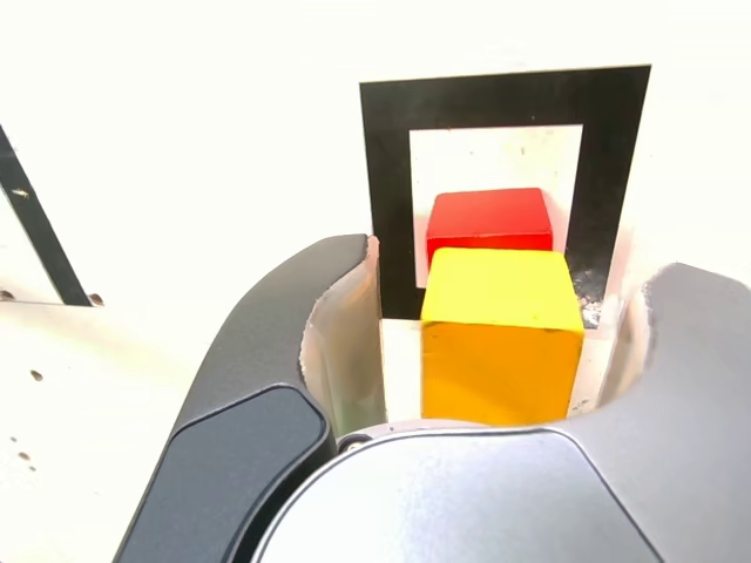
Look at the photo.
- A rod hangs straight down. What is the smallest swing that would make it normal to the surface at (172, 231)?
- about 0 deg
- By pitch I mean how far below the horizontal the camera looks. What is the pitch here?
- about 56 deg
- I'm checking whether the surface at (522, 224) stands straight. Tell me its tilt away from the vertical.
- about 0 deg
